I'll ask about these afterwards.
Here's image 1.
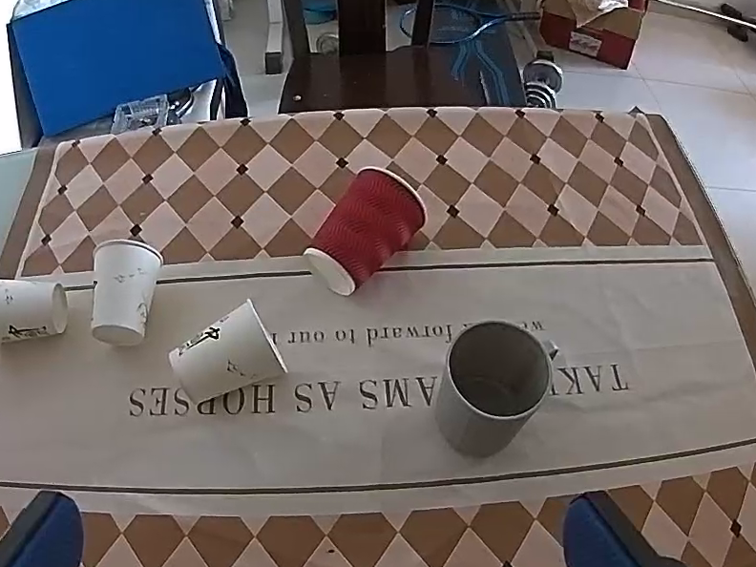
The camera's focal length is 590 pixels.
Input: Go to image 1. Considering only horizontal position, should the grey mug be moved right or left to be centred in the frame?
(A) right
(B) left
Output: B
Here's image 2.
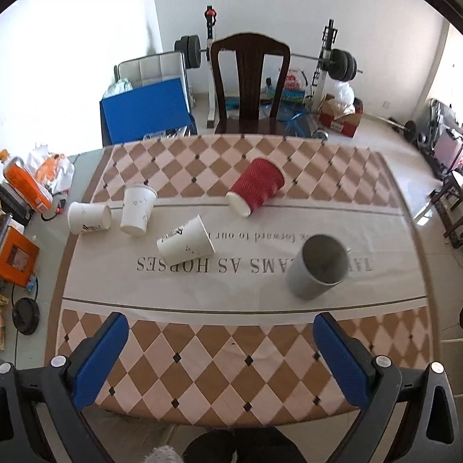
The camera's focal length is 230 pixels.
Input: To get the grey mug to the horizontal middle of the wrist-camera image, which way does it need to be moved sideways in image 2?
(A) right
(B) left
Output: B
